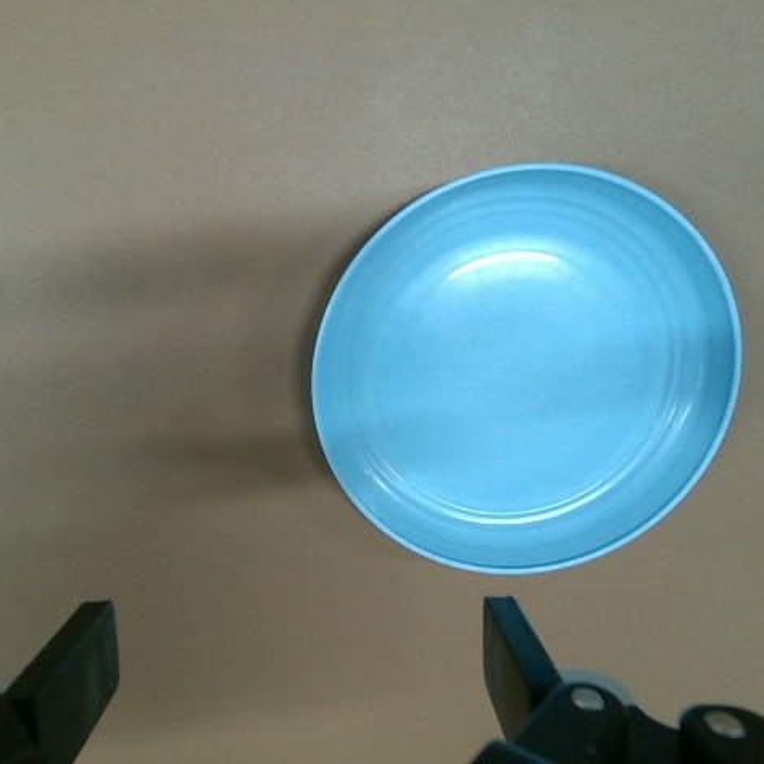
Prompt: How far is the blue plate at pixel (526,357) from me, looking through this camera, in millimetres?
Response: The blue plate at pixel (526,357) sits about 302 mm away.

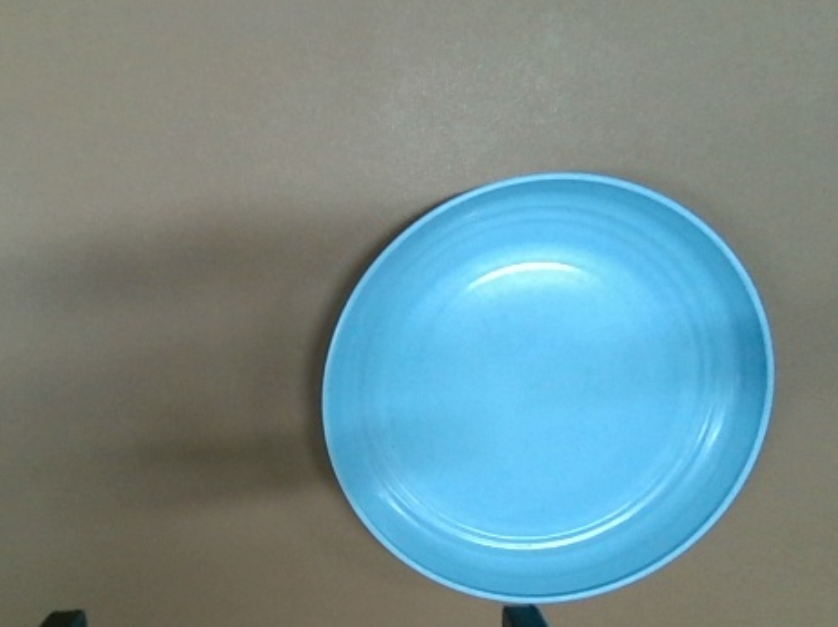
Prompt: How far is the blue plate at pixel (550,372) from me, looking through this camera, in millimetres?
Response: The blue plate at pixel (550,372) sits about 323 mm away.

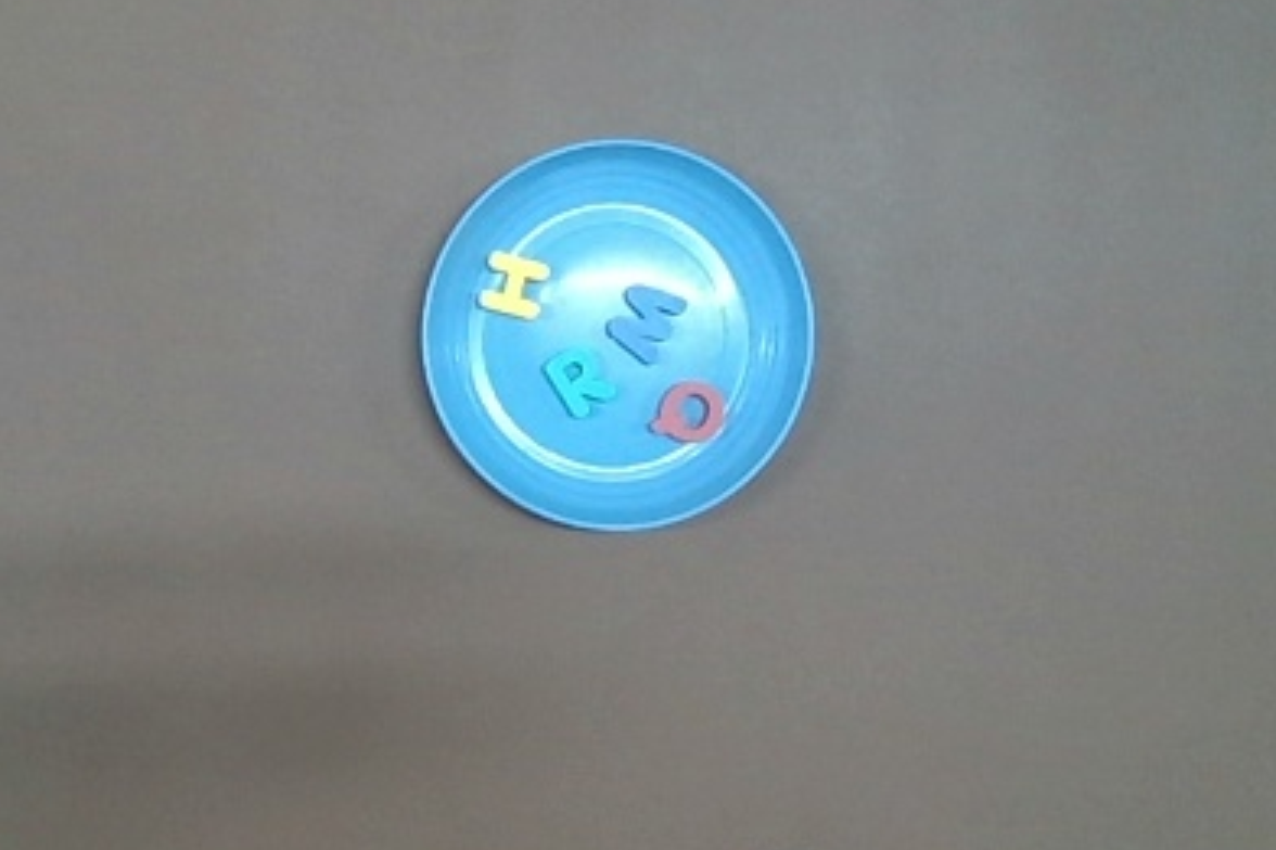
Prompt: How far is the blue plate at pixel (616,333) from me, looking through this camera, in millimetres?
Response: The blue plate at pixel (616,333) sits about 653 mm away.

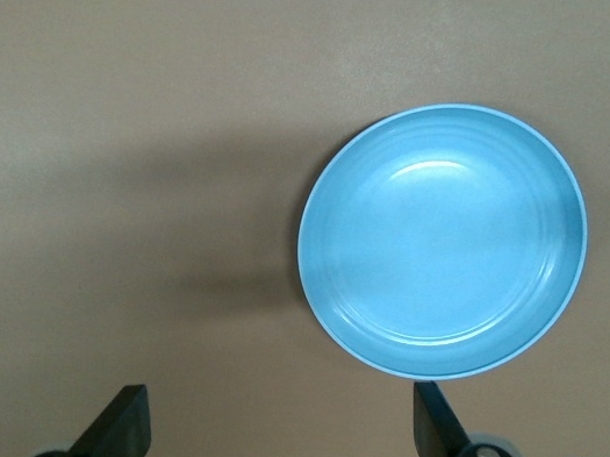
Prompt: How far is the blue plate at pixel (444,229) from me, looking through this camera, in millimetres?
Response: The blue plate at pixel (444,229) sits about 322 mm away.

